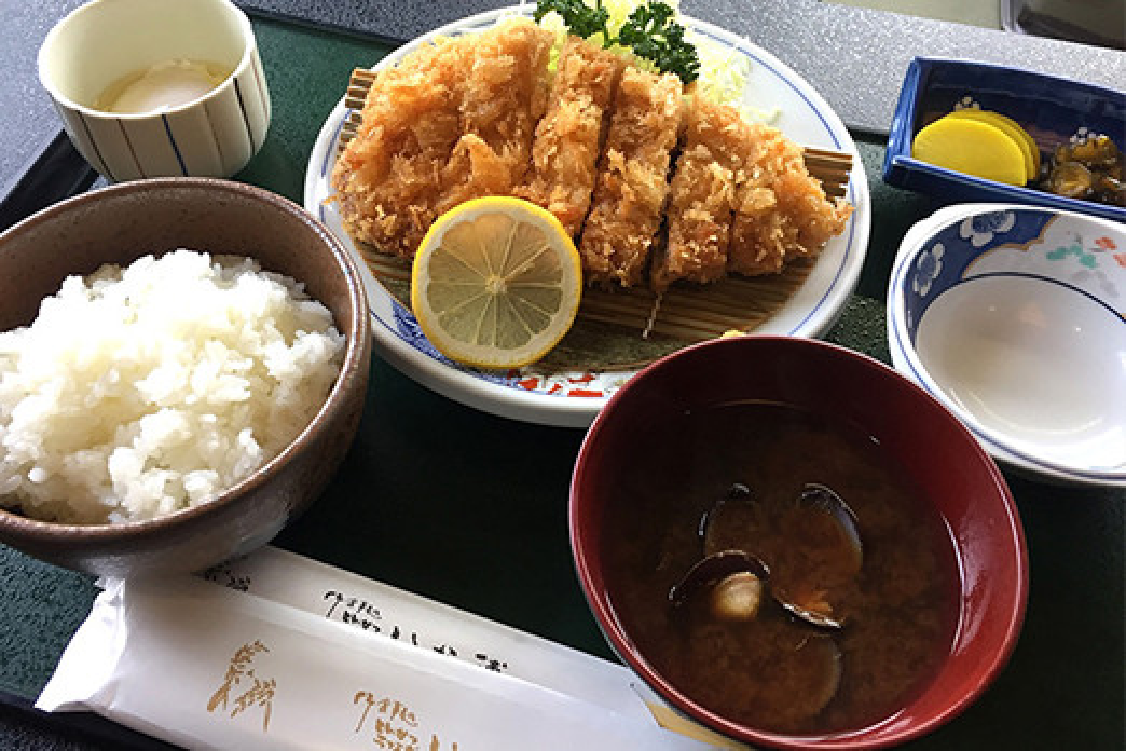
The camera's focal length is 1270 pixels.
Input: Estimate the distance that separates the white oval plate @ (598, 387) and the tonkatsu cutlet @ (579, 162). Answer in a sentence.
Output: The white oval plate @ (598, 387) and the tonkatsu cutlet @ (579, 162) are 100 millimeters apart.
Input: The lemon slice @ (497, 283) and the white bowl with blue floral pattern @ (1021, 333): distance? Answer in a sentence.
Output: The direct distance between the lemon slice @ (497, 283) and the white bowl with blue floral pattern @ (1021, 333) works out to 204 millimeters.
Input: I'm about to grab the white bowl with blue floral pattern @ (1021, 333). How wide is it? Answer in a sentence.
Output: The width across the white bowl with blue floral pattern @ (1021, 333) works out to 122 millimeters.
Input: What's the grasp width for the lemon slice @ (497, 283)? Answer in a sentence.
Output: A grasp on the lemon slice @ (497, 283) requires a jaw opening of about 66 millimeters.
